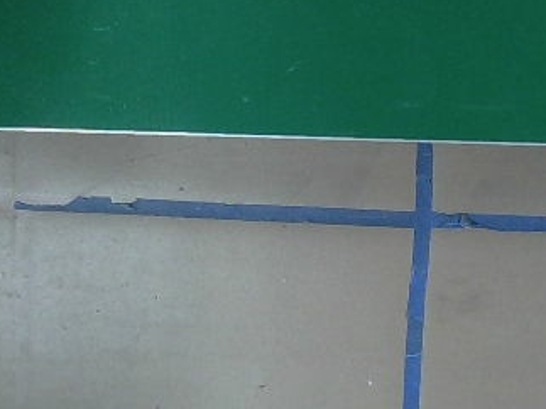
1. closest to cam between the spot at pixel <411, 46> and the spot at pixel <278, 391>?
The spot at pixel <411, 46>.
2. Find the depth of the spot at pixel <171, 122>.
Roughly 15.7 inches.
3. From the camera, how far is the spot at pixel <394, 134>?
Roughly 15.2 inches.
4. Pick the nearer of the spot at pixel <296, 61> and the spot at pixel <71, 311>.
The spot at pixel <296, 61>.
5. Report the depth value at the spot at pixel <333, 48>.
Roughly 15.3 inches.
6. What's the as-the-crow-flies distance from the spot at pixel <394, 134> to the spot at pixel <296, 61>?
Roughly 2.4 inches.
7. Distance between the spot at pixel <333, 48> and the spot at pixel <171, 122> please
Roughly 3.5 inches.
